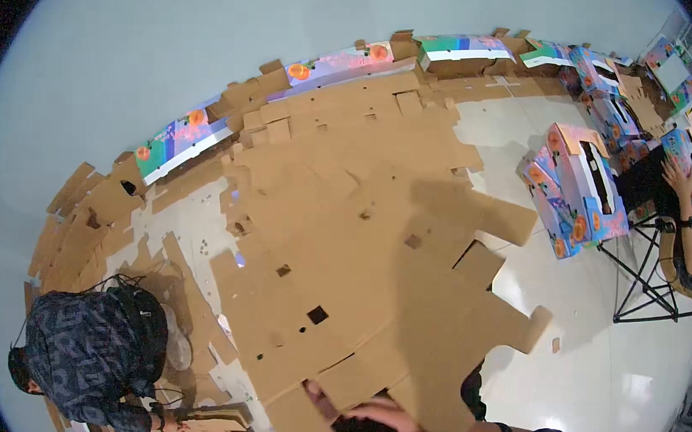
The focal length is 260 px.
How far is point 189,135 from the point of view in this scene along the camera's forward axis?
2.792 ft

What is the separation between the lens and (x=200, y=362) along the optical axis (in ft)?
2.454

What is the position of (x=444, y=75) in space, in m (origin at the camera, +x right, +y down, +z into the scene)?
(0.427, -0.637, 0.973)

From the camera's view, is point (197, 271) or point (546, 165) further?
point (197, 271)

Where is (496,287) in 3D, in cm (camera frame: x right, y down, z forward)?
(51.1, 23.7, 75.4)

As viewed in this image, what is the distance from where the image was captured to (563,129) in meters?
0.595

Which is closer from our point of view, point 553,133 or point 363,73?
point 553,133

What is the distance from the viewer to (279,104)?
0.922 metres

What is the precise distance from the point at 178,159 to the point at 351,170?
27.70 inches

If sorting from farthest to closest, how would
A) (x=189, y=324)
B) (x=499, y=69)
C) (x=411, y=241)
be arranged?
(x=499, y=69) → (x=189, y=324) → (x=411, y=241)

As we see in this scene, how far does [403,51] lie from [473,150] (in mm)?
469

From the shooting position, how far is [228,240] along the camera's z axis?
2.872 ft

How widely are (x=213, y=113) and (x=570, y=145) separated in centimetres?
125.9

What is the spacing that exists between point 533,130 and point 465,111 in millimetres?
430

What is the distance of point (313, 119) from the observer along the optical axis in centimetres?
90.7

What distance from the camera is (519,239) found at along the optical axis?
1.304ft

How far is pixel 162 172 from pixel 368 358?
1.054 m

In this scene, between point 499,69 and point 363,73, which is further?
point 499,69

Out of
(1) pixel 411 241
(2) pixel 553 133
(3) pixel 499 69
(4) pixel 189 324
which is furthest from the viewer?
(3) pixel 499 69

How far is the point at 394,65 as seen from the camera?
2.909ft

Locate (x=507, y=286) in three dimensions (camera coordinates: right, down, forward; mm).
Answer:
(547, 232, 736)

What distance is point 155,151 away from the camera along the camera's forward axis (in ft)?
2.785

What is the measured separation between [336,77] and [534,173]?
0.795 metres
